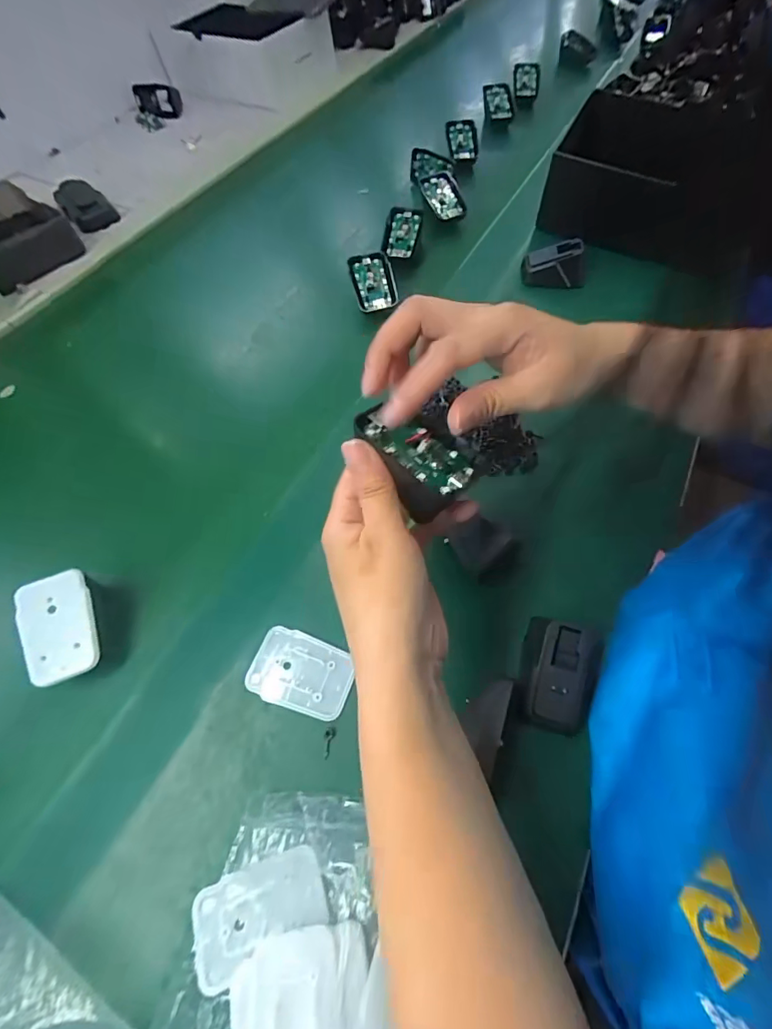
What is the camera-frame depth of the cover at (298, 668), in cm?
31.3
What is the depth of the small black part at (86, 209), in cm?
59.5
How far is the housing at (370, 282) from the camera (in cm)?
49.6
